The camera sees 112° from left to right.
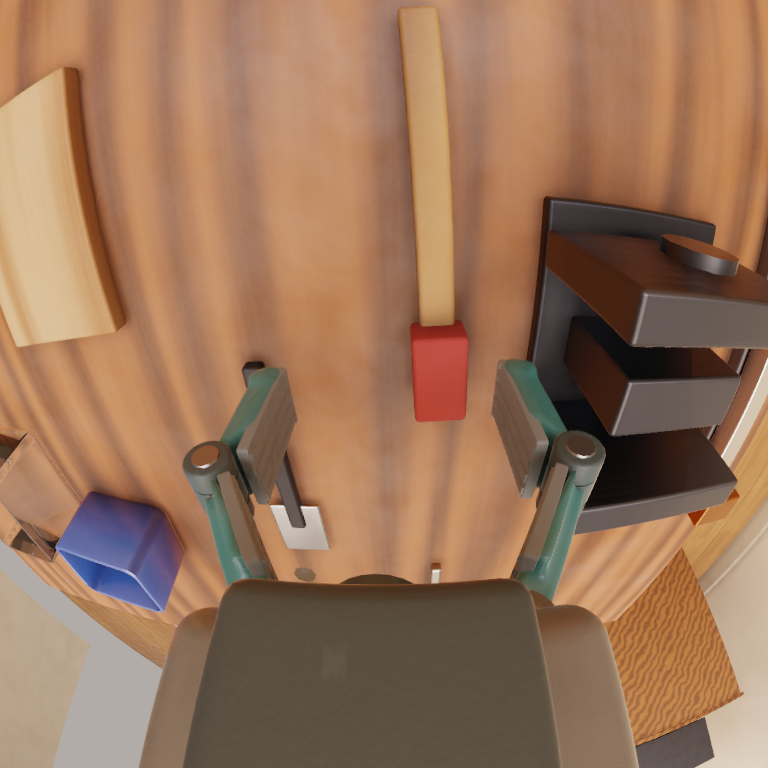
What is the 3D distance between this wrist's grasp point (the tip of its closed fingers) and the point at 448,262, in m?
0.06

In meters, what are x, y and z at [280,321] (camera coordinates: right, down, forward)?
(-0.045, -0.027, 0.165)

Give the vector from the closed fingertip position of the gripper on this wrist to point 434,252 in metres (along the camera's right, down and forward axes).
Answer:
(0.015, -0.055, 0.001)

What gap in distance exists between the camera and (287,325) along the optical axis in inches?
6.53

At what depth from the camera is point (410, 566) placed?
0.27 m

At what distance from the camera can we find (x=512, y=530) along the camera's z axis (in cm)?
24.7

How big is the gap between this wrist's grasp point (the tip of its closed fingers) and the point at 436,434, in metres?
0.07

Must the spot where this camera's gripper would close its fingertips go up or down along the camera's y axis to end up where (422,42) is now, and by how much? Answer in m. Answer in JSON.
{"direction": "up", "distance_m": 0.120}

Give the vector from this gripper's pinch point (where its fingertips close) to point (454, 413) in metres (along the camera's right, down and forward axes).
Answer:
(0.027, 0.006, 0.027)

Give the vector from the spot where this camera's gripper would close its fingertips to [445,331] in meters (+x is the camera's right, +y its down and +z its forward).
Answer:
(0.021, -0.027, 0.013)

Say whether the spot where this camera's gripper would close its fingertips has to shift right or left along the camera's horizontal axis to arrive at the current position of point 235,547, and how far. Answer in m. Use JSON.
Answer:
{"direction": "left", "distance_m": 0.035}

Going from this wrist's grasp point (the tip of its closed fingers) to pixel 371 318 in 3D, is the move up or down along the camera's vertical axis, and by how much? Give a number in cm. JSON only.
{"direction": "up", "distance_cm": 3.4}

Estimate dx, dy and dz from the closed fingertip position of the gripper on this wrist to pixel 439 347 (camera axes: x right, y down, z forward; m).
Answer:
(0.018, -0.020, 0.010)

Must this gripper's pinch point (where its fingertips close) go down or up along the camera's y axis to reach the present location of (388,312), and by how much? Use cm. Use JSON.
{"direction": "up", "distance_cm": 3.7}

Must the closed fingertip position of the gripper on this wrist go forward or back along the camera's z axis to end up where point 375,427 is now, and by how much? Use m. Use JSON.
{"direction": "forward", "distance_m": 0.060}

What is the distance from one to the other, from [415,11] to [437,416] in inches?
6.18

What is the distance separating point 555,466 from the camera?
9.0 cm

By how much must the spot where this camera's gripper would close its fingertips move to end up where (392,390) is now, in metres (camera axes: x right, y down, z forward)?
(0.001, -0.004, 0.048)
